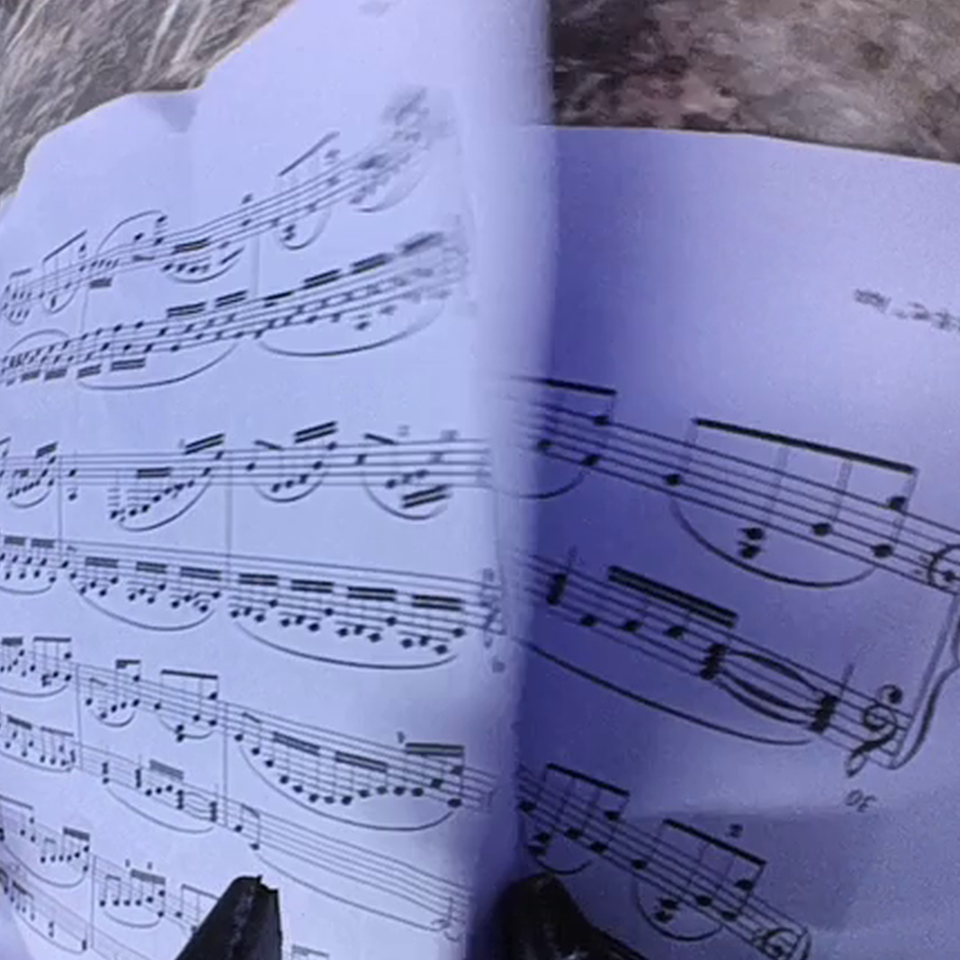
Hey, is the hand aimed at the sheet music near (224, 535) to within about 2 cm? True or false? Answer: False.
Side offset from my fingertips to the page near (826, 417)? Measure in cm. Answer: 4.6 cm to the right.
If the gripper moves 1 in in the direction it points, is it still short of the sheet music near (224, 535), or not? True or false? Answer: True.
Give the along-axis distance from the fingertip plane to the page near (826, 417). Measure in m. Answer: 0.008 m.
